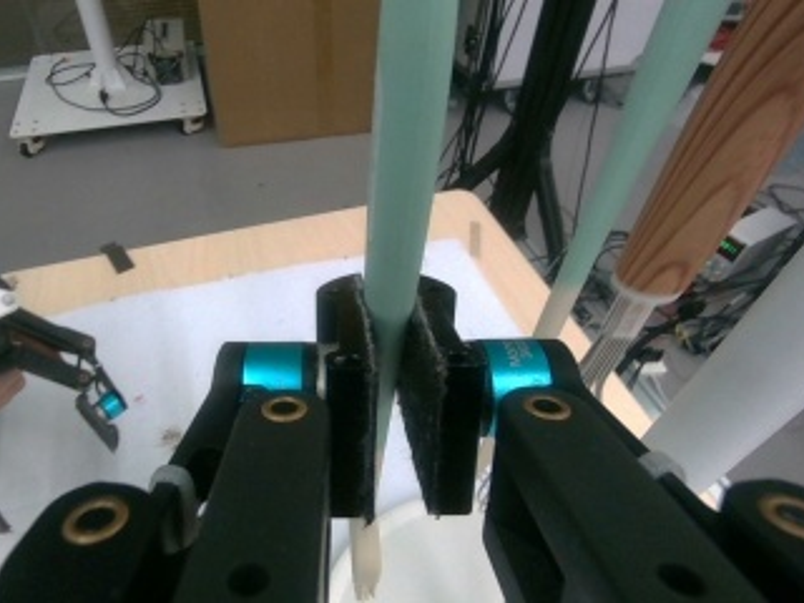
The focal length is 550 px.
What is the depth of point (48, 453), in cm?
44.4
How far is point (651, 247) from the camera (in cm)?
14.1
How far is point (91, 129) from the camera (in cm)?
199.3
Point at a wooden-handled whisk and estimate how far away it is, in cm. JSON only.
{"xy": [727, 139], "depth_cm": 11.6}
